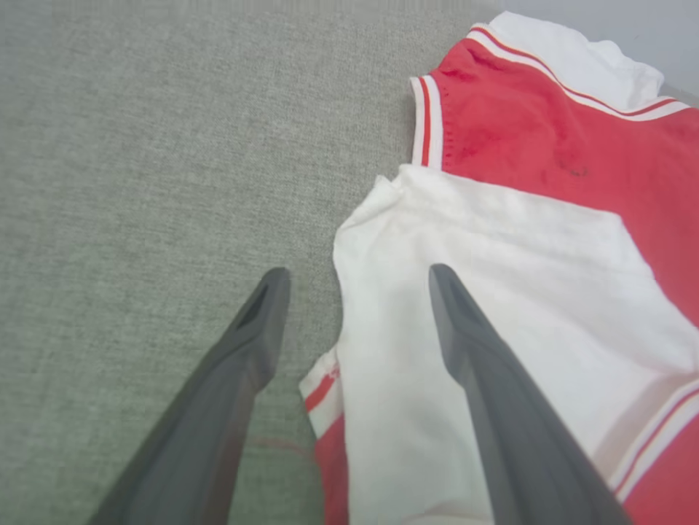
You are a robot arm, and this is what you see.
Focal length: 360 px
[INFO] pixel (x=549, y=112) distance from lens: 19.2 cm
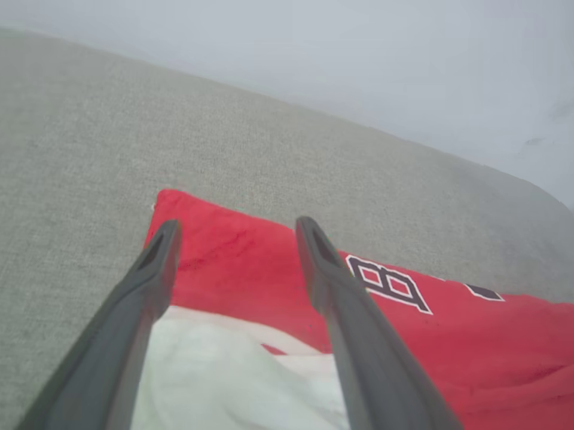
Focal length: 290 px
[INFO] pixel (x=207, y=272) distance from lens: 19.4 cm
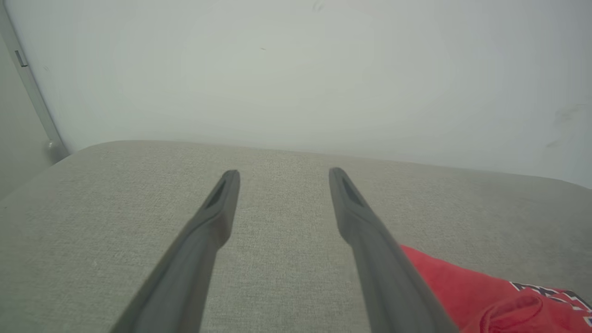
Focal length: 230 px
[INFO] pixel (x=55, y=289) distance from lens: 18.2 cm
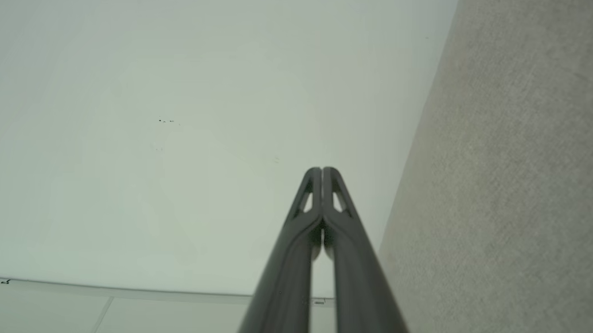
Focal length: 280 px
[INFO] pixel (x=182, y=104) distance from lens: 61.4 cm
